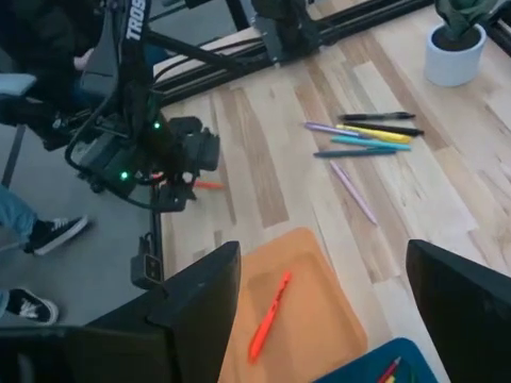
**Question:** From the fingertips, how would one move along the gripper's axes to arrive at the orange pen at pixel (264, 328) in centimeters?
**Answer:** 4.6 left, then 29.5 down, then 29.5 forward

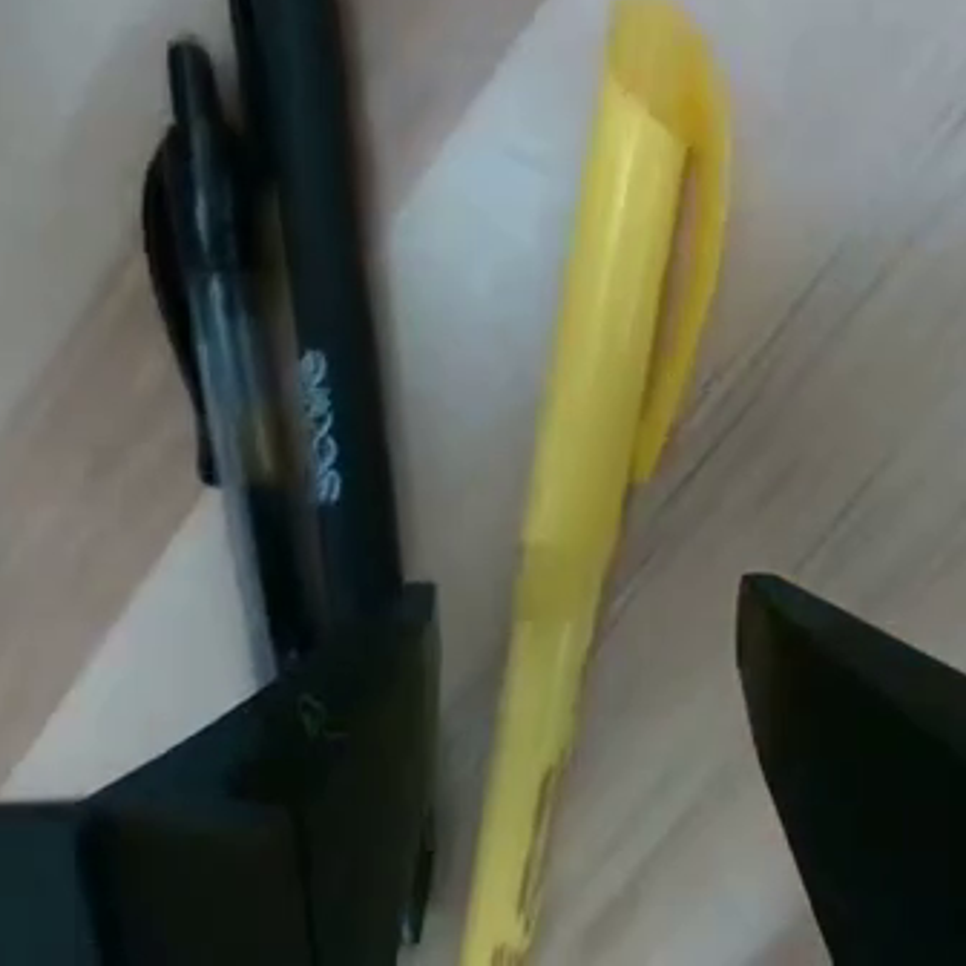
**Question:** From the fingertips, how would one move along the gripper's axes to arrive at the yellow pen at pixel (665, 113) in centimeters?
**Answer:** 0.9 right, then 5.6 up, then 1.4 forward

